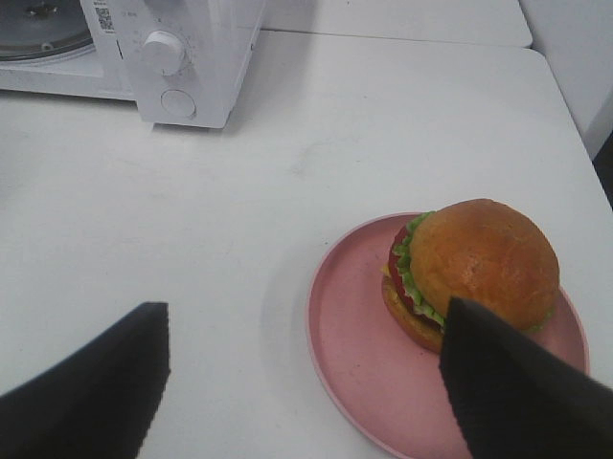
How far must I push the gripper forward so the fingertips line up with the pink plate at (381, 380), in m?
Looks like 0.184 meters.
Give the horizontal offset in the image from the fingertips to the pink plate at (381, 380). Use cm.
Around 5.9 centimeters right.
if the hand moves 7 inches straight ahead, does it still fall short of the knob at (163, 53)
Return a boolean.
True
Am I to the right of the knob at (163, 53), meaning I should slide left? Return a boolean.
True
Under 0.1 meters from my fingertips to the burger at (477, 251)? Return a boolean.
False
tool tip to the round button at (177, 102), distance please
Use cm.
Distance is 42.7 centimeters.
